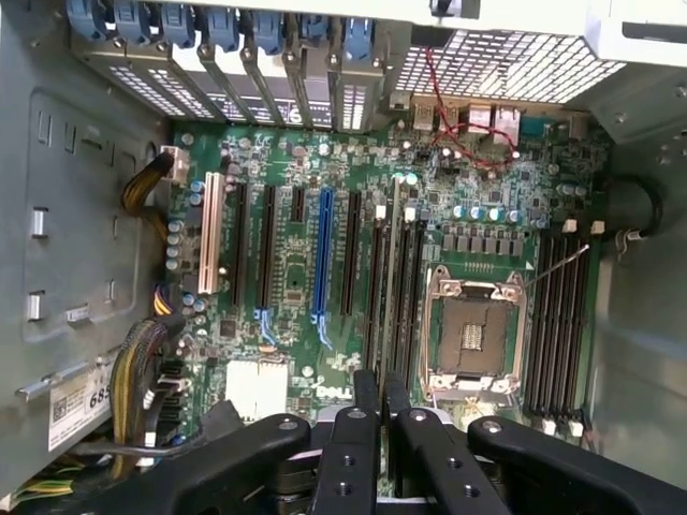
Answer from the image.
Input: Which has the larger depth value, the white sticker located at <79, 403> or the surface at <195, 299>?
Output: The surface at <195, 299>
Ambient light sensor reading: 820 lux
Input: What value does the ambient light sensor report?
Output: 820 lux
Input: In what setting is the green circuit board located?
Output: The green circuit board is mounted inside an open, grey metal computer case.
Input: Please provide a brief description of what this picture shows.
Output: The picture shows a black gripper reaching into an open computer case that contains a green motherboard with an exposed processor socket, memory slots, expansion slots and bundled cables.
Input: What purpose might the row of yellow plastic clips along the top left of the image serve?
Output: The plastic clips along the top left are blue, not yellow, and they appear to hold the expansion slot covers in place.
